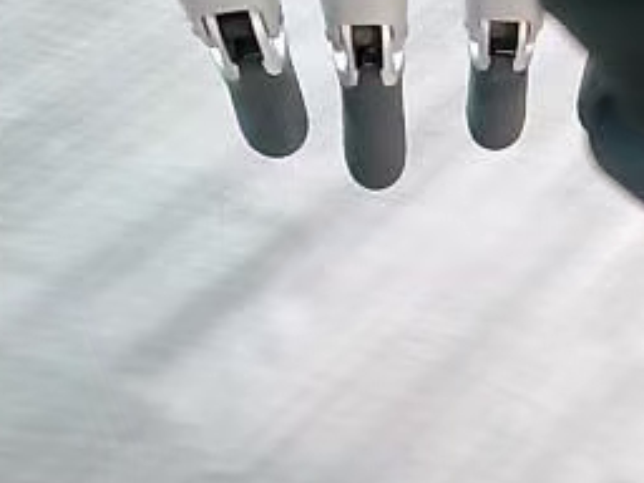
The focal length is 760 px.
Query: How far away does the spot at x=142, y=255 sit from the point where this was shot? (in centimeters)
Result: roughly 54.7 centimeters
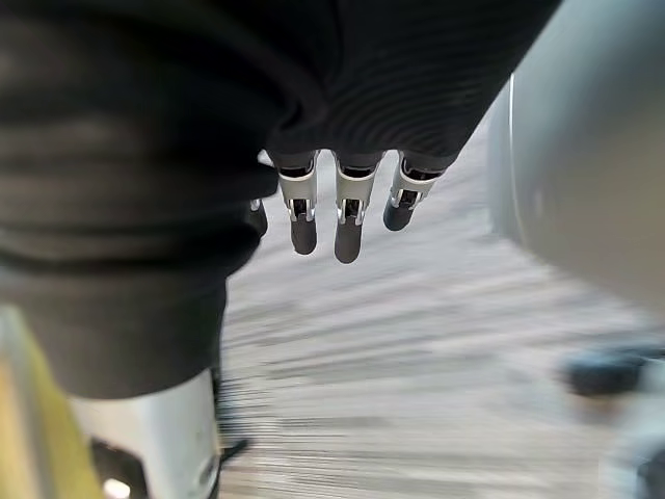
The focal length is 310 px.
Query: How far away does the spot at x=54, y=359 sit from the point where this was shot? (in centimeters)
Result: roughly 5.1 centimeters
